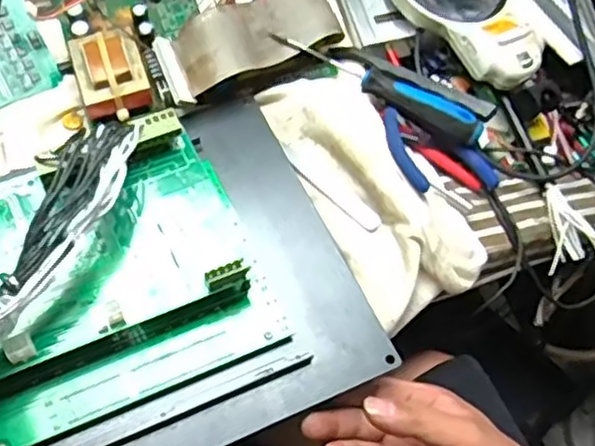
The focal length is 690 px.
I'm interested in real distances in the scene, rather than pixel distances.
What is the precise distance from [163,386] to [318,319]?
0.11 meters

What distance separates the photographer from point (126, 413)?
39.8 centimetres

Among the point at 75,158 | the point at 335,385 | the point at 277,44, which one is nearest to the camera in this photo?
the point at 75,158

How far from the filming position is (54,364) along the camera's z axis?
0.40 meters

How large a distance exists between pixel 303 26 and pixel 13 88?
0.707 ft

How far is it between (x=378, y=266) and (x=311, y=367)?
0.273 ft

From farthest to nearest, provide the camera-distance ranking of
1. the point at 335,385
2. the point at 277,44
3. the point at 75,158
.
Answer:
the point at 277,44
the point at 335,385
the point at 75,158

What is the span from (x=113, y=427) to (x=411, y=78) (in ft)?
1.05

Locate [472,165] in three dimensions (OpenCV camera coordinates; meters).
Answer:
(0.124, -0.039, 0.513)

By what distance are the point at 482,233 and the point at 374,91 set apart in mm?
128

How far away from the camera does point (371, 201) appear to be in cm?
48.1

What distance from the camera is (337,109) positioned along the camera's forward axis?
499 millimetres

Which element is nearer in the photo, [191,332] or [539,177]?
[191,332]

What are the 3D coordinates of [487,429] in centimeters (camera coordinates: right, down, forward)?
(11.5, 12.7, 41.9)

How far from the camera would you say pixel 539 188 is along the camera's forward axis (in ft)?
1.74

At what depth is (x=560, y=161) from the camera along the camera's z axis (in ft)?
1.80

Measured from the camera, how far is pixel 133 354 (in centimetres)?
40.8

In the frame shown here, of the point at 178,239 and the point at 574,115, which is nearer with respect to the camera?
the point at 178,239

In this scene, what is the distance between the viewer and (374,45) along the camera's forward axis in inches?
21.42

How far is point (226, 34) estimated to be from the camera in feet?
1.61

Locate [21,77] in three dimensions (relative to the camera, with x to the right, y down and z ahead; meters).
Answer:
(-0.204, -0.106, 0.506)

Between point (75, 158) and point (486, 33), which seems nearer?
point (75, 158)

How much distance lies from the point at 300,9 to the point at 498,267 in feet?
0.77
